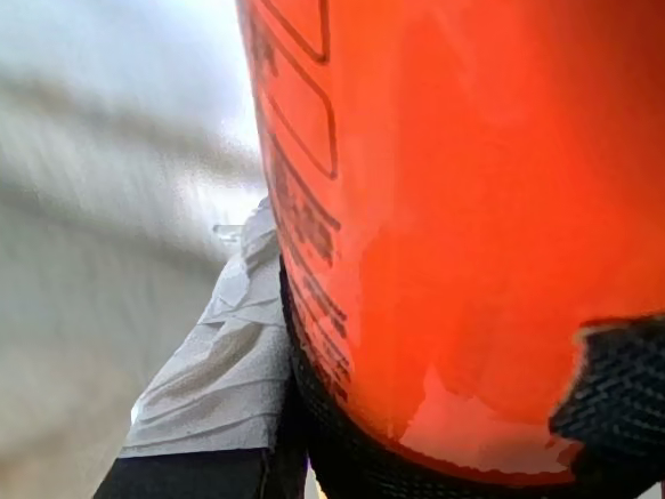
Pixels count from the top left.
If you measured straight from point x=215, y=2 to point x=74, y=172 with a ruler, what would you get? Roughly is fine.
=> 8 centimetres
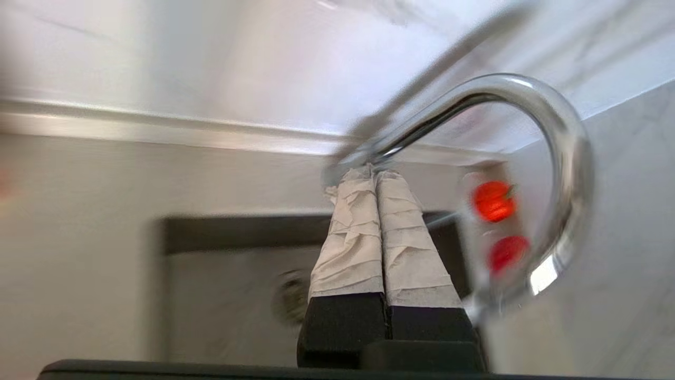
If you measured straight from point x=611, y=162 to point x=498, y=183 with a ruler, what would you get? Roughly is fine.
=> 17 centimetres
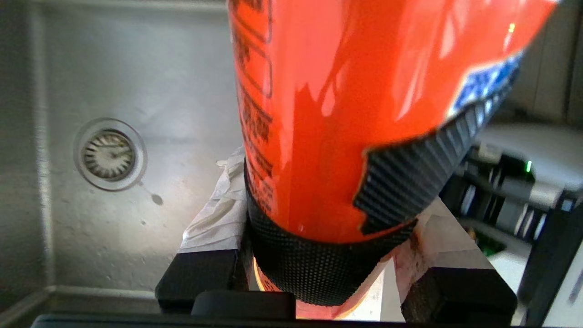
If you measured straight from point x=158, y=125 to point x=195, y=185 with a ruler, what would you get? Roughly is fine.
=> 11 centimetres
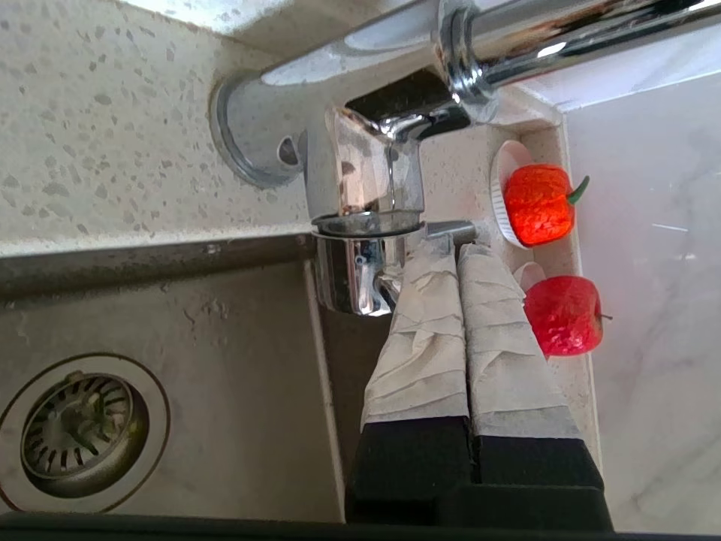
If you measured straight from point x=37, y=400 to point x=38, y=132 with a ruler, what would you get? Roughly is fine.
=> 24 centimetres
